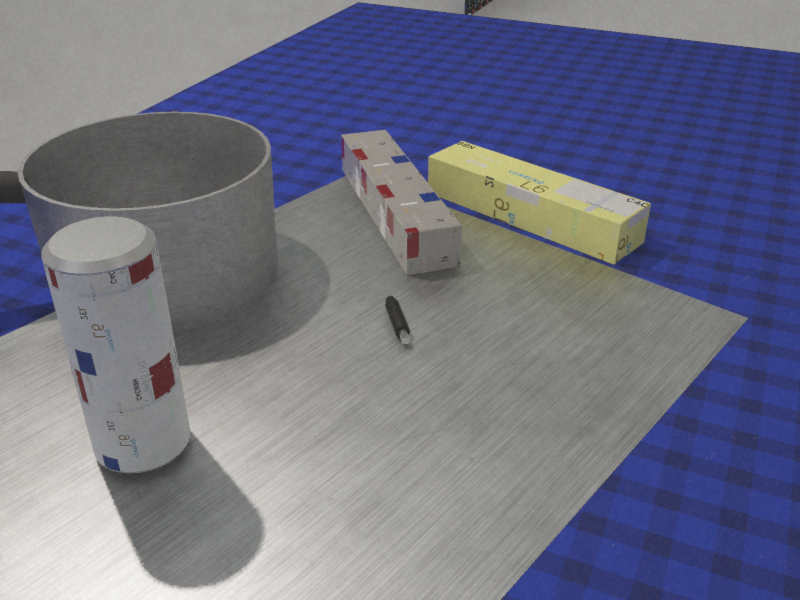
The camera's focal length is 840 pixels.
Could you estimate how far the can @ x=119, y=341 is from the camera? 40.6 cm.
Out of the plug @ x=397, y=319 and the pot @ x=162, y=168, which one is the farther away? The pot.
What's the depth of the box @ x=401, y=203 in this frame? 65.1 cm.
